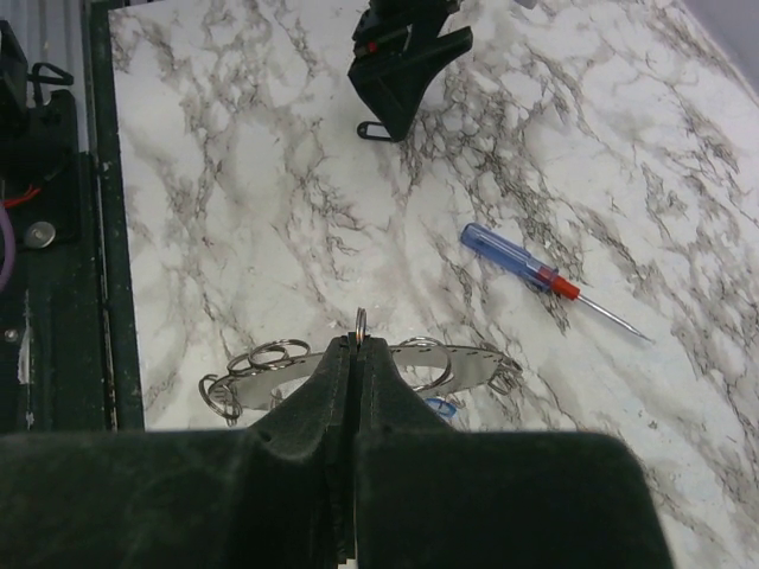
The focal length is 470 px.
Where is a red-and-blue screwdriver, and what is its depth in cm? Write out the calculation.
Location: (491, 245)
Opposite edges: (463, 229), (639, 331)
Span in the image = √((639 − 463)² + (331 − 229)²) = 203 px
True span ≈ 18.6 cm
Depth = focal length × true span ÷ span in the image = 470 × 18.6 ÷ 203 = 43.1 cm
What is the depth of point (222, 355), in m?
0.415
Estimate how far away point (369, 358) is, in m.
0.119
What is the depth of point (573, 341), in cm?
41.9
